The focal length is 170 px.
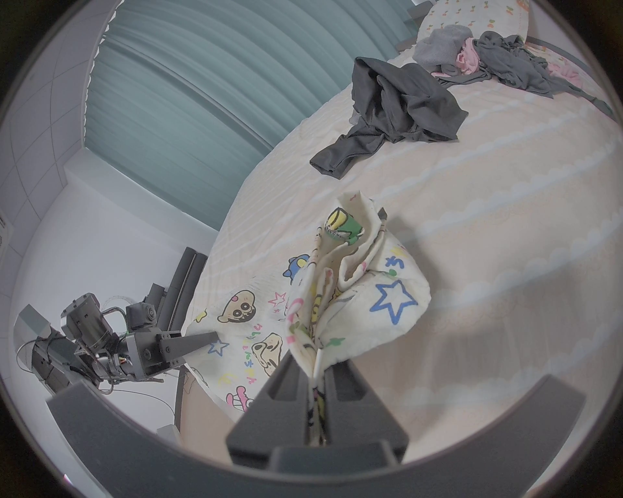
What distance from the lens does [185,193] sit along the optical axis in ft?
5.93

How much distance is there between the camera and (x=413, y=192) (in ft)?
0.60

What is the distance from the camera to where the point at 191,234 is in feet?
6.86

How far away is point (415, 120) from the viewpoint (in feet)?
0.58

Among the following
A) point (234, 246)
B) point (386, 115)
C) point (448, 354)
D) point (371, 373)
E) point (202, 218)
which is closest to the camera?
point (448, 354)

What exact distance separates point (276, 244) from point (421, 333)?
1.014 feet

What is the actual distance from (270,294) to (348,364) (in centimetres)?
14.6

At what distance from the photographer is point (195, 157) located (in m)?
1.43

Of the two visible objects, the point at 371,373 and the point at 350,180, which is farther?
the point at 350,180

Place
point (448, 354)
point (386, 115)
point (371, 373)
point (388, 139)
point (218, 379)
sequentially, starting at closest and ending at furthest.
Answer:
1. point (448, 354)
2. point (371, 373)
3. point (218, 379)
4. point (386, 115)
5. point (388, 139)

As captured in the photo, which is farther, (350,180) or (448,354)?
(350,180)

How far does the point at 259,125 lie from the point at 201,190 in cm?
114.7

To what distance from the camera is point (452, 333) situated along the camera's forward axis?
0.324 ft

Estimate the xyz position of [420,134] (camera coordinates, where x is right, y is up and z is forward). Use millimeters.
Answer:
(166, 176, 198)

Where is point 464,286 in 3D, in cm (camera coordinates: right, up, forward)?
(12.7, -3.0, 10.8)

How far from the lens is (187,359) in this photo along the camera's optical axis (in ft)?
0.48

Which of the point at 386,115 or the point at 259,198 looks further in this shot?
the point at 259,198

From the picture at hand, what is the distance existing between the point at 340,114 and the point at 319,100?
32.94 inches

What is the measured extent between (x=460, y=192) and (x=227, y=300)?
29.7cm

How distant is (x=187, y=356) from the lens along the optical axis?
0.15 meters

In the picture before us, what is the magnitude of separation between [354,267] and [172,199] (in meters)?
2.75

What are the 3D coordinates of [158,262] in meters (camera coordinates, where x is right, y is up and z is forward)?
(-2.000, -0.168, 1.728)

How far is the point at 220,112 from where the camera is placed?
1088 millimetres
